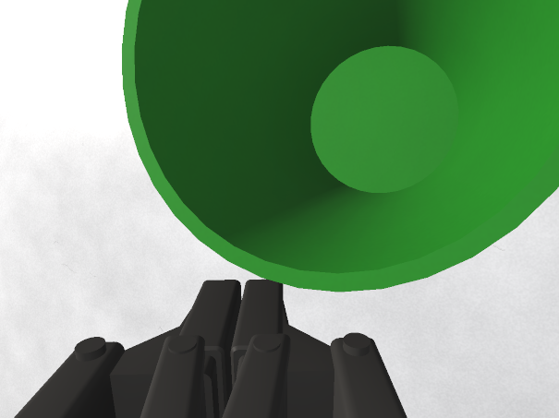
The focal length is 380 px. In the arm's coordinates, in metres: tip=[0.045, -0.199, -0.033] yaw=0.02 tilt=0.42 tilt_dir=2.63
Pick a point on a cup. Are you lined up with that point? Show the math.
Cup: at (357, 121)
Going straight down, the gripper lands at: (308, 277)
Gap right in the picture ≈ 0.019 m
Gap up in the picture ≈ 0.057 m
Picture right, in the arm's axes = (cos(yaw), sin(yaw)) = (cos(0.02), sin(0.02)) = (1.000, 0.020)
Picture up, in the arm's axes = (-sin(yaw), cos(yaw)) = (-0.020, 1.000)
Move = gap right × picture right + gap up × picture up = 0.019 × (1.000, 0.020) + 0.057 × (-0.020, 1.000) = (0.018, 0.057) m
Target = tip + move = (0.045, -0.199) + (0.018, 0.057) = (0.063, -0.142) m
Length of the move = √(0.018² + 0.057²) = 0.060 m
Lined up (within 0.02 m)? 0.060 ≥ 0.02, so no
